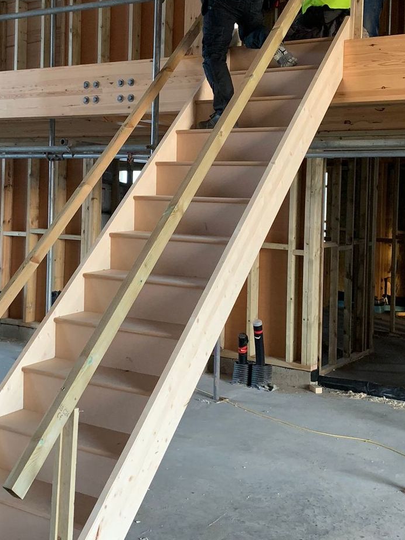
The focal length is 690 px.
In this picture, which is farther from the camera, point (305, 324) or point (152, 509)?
point (305, 324)

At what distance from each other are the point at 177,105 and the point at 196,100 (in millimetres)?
545

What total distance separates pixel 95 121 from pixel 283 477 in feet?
14.3

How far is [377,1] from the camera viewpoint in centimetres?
586

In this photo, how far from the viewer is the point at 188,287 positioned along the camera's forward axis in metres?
3.95

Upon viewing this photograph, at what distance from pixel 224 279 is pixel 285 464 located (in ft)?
7.64

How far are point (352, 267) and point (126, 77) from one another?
422 cm

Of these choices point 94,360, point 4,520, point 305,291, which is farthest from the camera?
point 305,291

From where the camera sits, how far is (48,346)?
13.3 feet

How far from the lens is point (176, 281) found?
4006 millimetres

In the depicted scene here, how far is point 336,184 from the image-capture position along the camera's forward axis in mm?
8068

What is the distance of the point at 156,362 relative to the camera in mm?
3803

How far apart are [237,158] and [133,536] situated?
96.0 inches

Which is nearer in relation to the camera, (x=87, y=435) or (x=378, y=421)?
(x=87, y=435)

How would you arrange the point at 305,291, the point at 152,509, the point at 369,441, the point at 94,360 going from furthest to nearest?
the point at 305,291
the point at 369,441
the point at 152,509
the point at 94,360

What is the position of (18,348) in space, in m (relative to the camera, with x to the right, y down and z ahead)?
(-2.36, 1.00, 8.94)

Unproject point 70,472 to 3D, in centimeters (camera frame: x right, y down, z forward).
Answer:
(-51, 78, 275)

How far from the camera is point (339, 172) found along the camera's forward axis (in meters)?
8.09

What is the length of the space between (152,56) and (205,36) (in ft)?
10.5

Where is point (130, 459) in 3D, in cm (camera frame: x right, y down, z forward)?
(-31, 82, 309)

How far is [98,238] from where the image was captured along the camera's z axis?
14.1 ft

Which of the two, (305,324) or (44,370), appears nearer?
(44,370)

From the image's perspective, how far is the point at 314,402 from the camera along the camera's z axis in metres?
7.05
